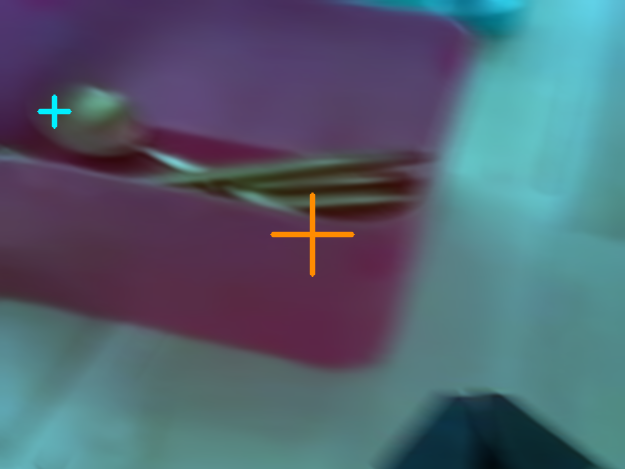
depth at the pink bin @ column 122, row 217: 8.8 inches
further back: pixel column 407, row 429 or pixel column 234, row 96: pixel column 234, row 96
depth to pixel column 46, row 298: 10.5 inches
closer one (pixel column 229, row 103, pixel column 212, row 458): pixel column 212, row 458
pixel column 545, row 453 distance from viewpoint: 3.1 inches
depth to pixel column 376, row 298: 8.8 inches
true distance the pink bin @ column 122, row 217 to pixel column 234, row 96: 4.9 inches
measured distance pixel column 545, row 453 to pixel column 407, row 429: 6.0 inches
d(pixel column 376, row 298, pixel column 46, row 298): 4.5 inches
